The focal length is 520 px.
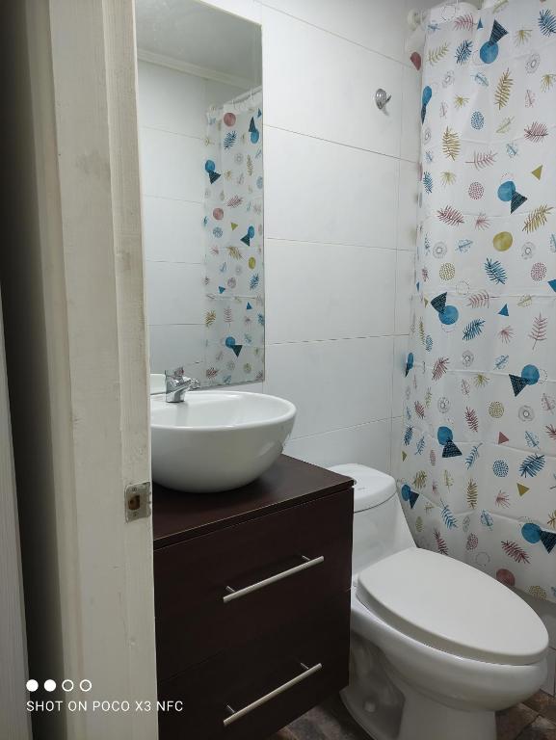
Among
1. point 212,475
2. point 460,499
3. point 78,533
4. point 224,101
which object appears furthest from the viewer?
point 460,499

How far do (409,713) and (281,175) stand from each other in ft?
5.09

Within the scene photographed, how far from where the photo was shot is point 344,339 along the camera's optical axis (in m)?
1.77

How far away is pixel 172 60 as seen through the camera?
135 cm

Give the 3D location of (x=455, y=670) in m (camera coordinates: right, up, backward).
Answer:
(0.41, -0.69, -1.20)

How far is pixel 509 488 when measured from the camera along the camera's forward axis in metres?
1.67

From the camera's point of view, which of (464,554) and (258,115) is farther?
(464,554)

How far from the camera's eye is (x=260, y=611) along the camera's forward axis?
3.54 ft

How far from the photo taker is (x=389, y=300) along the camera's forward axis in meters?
1.88

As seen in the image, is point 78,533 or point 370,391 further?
point 370,391

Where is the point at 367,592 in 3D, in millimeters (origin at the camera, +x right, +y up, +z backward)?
(241, -596, -1405)

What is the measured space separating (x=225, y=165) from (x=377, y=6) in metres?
0.82

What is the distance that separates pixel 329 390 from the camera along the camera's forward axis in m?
1.75

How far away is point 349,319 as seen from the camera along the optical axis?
1.77 metres

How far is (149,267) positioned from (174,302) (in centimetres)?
11

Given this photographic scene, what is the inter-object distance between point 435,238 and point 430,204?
4.6 inches

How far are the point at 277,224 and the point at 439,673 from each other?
124 cm

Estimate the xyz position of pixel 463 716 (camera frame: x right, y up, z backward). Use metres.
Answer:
(0.47, -0.89, -1.34)

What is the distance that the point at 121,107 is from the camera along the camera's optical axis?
21.9 inches

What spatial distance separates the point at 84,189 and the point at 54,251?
70 mm

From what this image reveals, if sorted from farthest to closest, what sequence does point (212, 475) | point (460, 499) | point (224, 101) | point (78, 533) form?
point (460, 499) > point (224, 101) > point (212, 475) > point (78, 533)

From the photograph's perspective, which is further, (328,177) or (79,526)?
(328,177)

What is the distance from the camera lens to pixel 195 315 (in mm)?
1459
